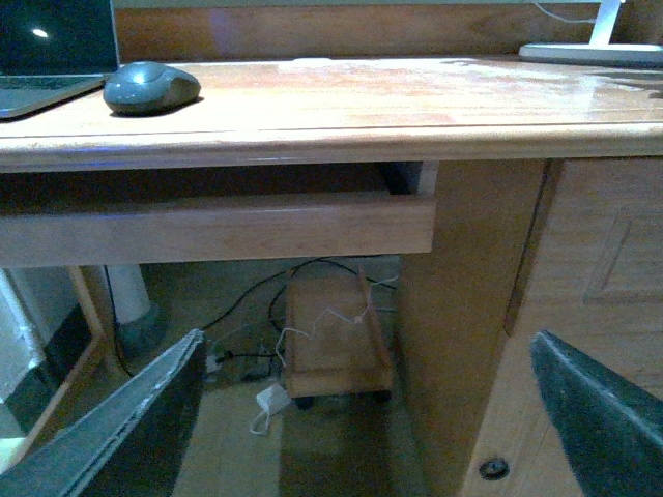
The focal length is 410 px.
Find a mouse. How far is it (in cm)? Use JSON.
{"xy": [150, 87], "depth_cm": 33.3}
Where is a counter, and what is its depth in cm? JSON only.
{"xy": [414, 104], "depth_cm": 38.7}
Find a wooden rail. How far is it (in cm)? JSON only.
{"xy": [219, 229], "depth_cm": 33.4}
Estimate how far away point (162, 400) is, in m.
0.078
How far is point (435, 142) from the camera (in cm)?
31.3
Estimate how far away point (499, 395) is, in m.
0.500
